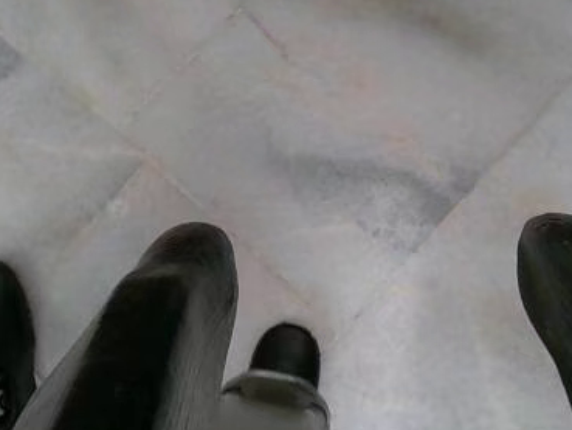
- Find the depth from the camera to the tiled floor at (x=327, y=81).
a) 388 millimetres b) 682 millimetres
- b
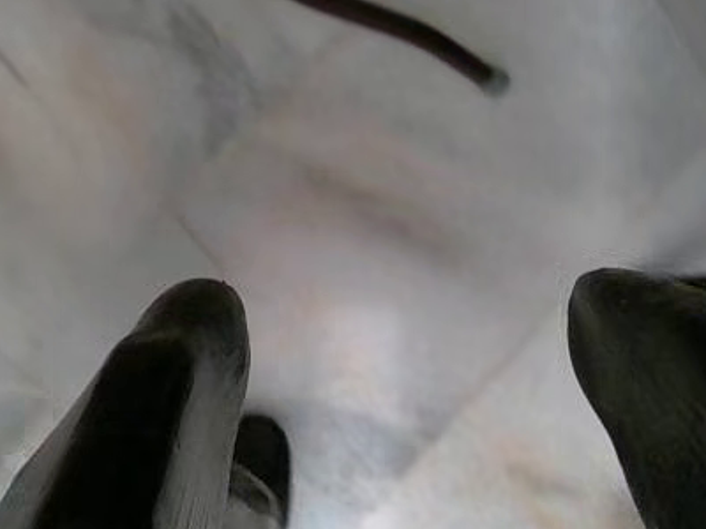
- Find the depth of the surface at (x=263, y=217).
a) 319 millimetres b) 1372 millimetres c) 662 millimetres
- c
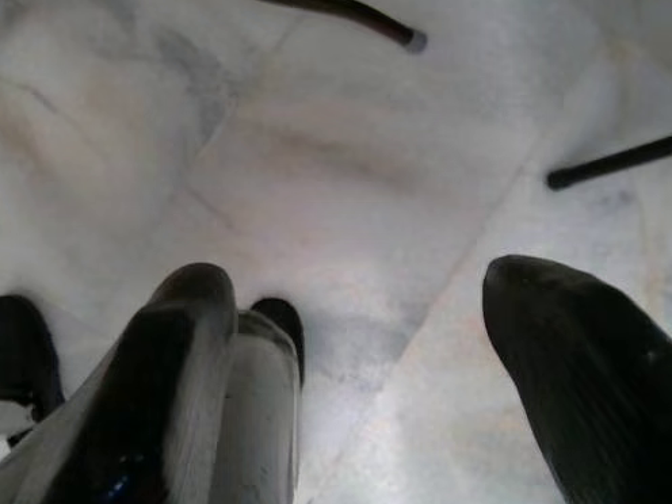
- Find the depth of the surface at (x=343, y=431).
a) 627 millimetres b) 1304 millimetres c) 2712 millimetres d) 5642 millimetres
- a
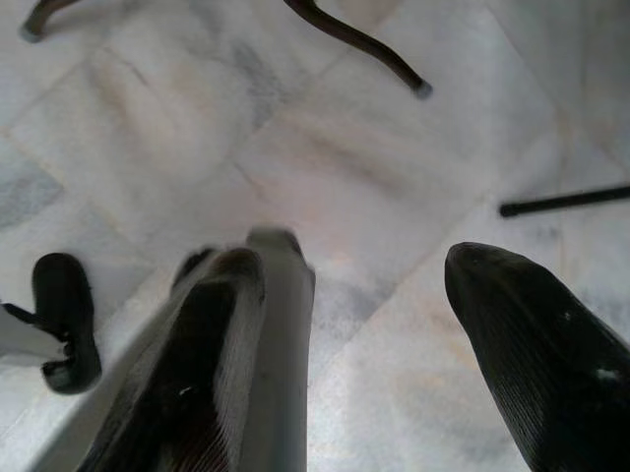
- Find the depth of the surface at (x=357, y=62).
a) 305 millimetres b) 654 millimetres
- b
